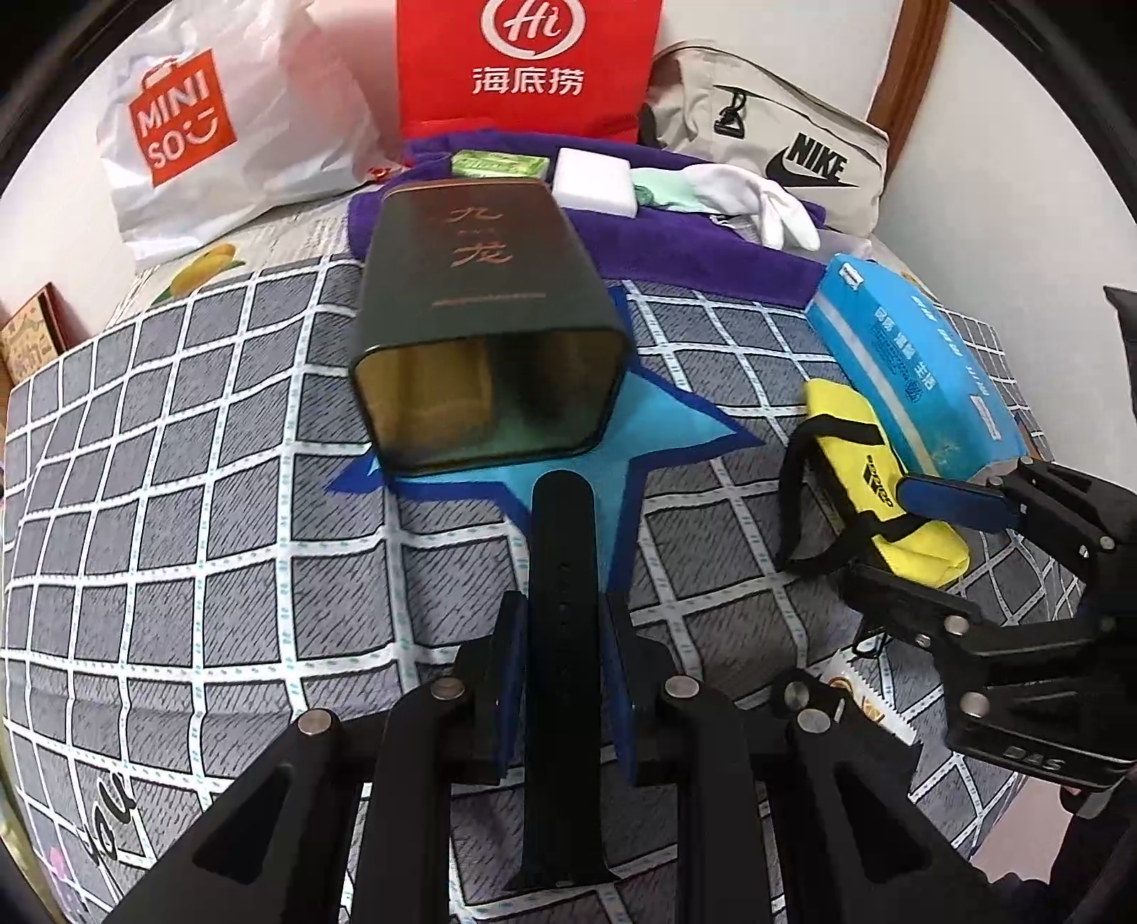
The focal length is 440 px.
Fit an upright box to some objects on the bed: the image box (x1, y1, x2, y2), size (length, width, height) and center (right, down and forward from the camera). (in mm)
1. dark metal tin box: [350, 178, 632, 475], [109, 77, 61], [-35, -61, 157] mm

